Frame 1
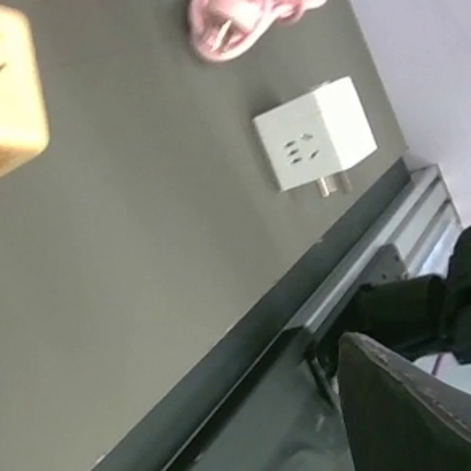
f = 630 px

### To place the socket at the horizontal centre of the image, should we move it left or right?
Left.

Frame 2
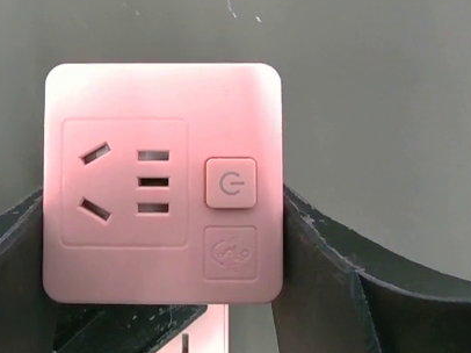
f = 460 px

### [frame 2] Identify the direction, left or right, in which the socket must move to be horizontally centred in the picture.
Right.

